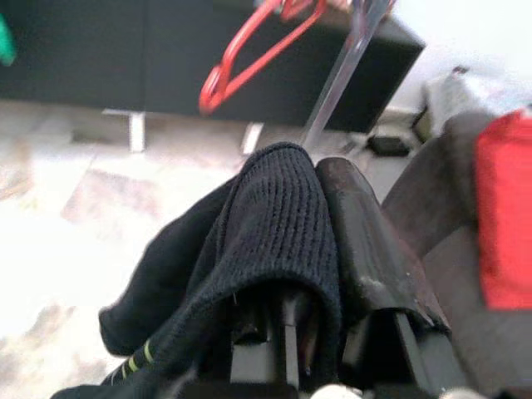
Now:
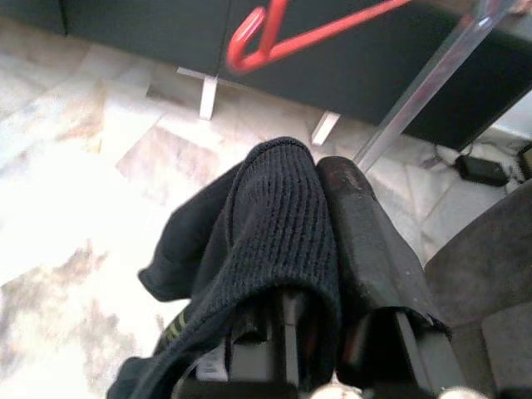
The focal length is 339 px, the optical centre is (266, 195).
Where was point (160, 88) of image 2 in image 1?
[85, 132]
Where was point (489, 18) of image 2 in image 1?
[363, 39]
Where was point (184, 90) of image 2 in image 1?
[110, 129]
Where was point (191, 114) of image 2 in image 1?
[122, 151]
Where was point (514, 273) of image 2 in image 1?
[430, 220]
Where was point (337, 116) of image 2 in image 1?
[260, 126]
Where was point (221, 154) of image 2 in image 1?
[162, 182]
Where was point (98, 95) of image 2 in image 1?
[19, 151]
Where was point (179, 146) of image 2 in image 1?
[120, 183]
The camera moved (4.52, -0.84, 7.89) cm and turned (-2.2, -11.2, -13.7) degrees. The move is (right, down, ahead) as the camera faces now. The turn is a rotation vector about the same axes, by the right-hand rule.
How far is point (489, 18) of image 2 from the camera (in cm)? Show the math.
Match in image 1: (363, 39)
Lens distortion: small
With the camera's turn undone = (363, 39) rotated by (2.2, 11.2, 13.7) degrees = (483, 47)
Disparity in y = 47 − 18 = 29 px
Pixels from centre = 47 − 195 = -148 px
Depth = (focal length × move down − pixels from centre × move ahead) ÷ disparity = (339 × (-0.84) − (-148) × 7.89) ÷ 29 = (-284.76 − (-1167.72)) ÷ 29 = 882.96 ÷ 29 = 30.4 cm
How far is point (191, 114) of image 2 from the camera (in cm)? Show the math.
Match in image 1: (122, 151)
Lens distortion: small
With the camera's turn undone = (122, 151) rotated by (2.2, 11.2, 13.7) degrees = (209, 117)
Disparity in x = 209 − 191 = 18 px
Pixels from centre = 209 − 266 = -57 px
Depth = (focal length × move right − pixels from centre × move ahead) ÷ disparity = (339 × 4.52 − (-57) × 7.89) ÷ 18 = (1532.28 − (-449.73)) ÷ 18 = 1982.01 ÷ 18 = 110.1 cm
